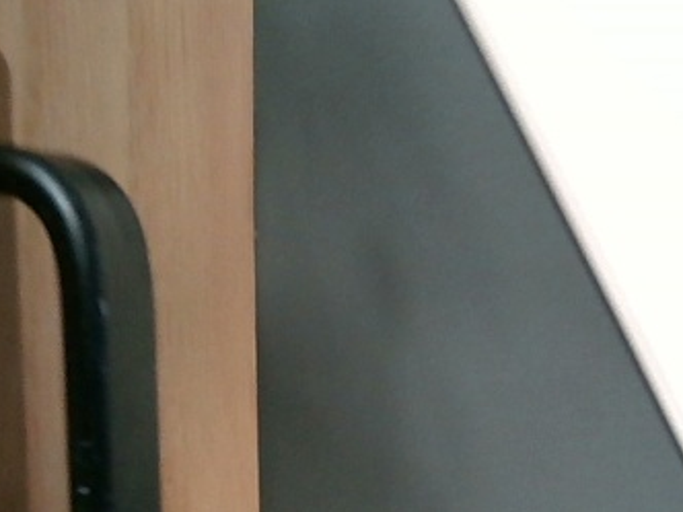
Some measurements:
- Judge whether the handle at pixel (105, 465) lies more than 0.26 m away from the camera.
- nope
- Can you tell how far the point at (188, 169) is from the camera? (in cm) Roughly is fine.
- It's roughly 20 cm from the lens.
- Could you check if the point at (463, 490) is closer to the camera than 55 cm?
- yep
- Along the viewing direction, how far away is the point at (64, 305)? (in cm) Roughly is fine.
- Depth: 11 cm.
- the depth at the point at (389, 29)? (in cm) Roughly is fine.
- Maybe 39 cm.
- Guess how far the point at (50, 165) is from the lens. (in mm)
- It's about 116 mm away.
